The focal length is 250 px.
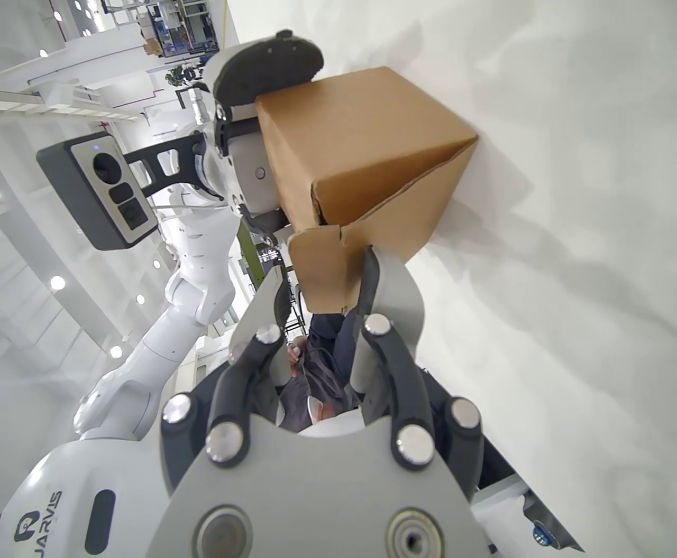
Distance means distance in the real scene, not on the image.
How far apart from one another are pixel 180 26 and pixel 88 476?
642.8 cm

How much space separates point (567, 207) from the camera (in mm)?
82

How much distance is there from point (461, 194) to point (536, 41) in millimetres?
66

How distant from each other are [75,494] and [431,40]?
0.530 meters

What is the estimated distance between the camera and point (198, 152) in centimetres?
21.5

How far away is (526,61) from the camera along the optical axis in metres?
0.077

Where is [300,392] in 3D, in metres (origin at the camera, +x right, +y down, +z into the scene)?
(-0.109, 0.470, 0.917)

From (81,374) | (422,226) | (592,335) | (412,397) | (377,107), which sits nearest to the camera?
(412,397)

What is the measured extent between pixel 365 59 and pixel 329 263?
14.2cm

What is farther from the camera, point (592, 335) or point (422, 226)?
point (422, 226)

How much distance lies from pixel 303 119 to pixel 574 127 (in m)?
0.105

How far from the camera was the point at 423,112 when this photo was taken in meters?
0.115

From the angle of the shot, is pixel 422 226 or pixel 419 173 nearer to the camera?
pixel 419 173

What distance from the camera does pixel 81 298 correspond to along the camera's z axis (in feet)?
13.792

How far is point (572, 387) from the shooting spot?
4.06 inches

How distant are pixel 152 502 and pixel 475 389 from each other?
399mm

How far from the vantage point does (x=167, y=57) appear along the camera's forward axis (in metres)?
4.534

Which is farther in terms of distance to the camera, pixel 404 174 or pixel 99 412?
pixel 99 412

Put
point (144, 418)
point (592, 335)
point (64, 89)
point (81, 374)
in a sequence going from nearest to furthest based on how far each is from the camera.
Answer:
point (592, 335) → point (144, 418) → point (81, 374) → point (64, 89)

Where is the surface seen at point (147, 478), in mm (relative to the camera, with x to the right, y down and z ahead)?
(-239, 281, 303)

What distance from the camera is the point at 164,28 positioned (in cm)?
418.0

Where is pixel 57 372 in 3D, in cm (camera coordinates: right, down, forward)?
(-403.9, 159.6, 340.9)

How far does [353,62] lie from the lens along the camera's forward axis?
17.0cm
